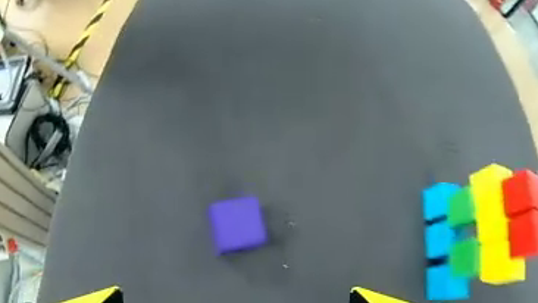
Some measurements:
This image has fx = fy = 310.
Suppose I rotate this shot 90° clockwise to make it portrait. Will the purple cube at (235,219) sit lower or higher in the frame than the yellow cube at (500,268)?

higher

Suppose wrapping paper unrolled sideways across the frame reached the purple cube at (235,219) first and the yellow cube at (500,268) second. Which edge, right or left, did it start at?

left

